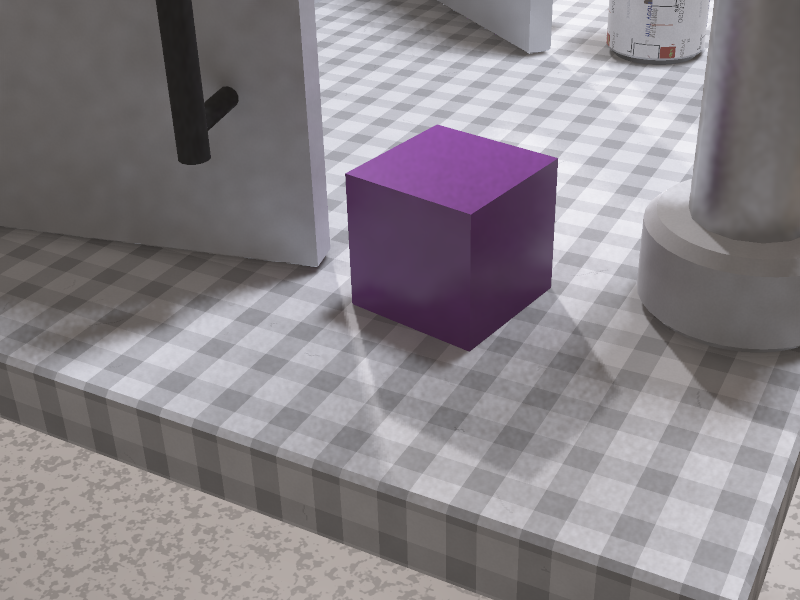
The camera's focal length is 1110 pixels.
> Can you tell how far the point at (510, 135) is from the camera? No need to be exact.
52cm
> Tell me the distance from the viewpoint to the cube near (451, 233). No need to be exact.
35cm
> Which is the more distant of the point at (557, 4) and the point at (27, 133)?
the point at (557, 4)
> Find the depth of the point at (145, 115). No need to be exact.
40cm
